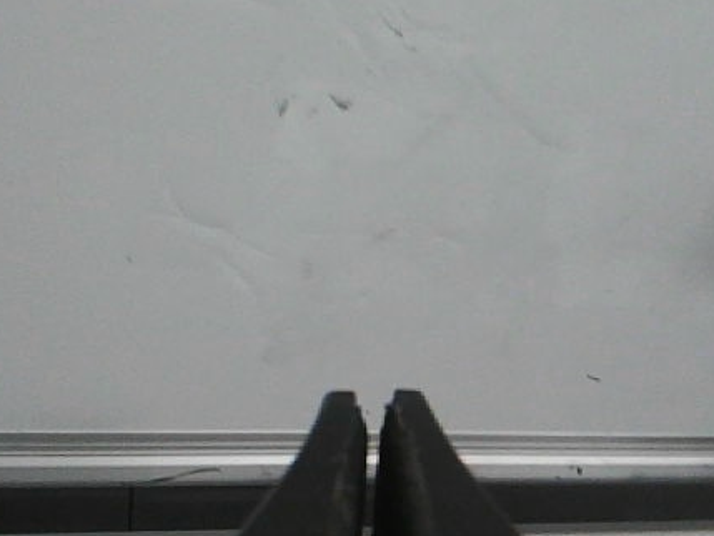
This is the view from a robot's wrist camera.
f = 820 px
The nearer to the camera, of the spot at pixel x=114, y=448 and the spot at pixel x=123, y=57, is the spot at pixel x=123, y=57.
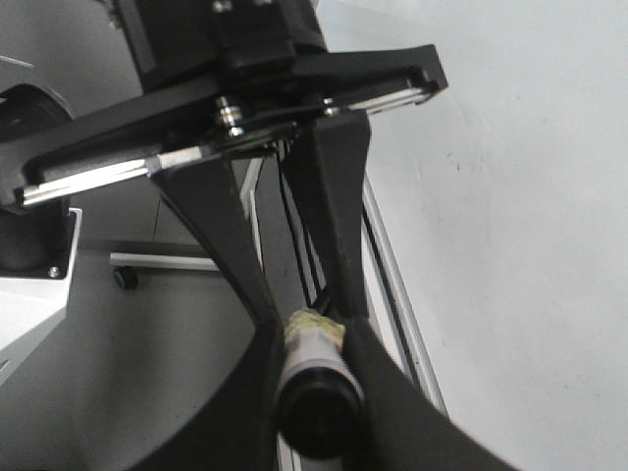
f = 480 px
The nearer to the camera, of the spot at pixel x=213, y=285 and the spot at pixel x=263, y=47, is the spot at pixel x=263, y=47.
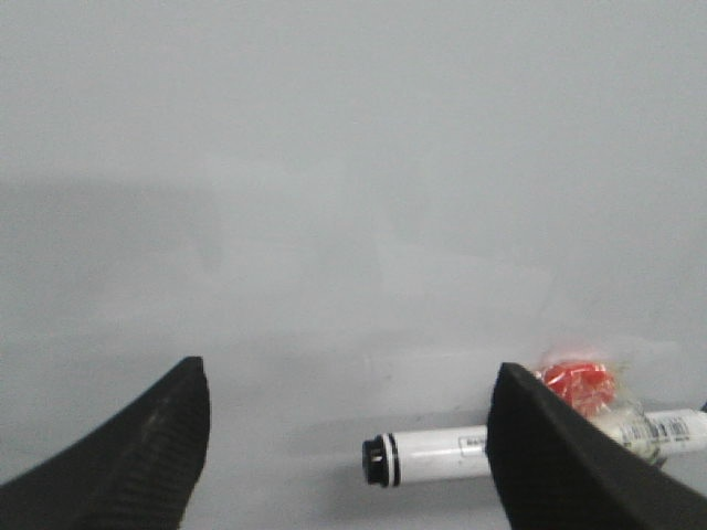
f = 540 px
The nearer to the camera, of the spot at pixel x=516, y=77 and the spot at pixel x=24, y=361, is the spot at pixel x=516, y=77.
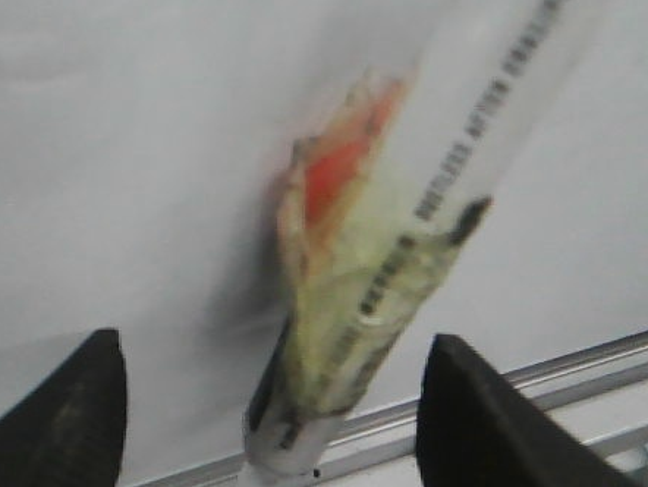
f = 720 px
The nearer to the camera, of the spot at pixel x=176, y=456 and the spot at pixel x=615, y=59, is the spot at pixel x=615, y=59.
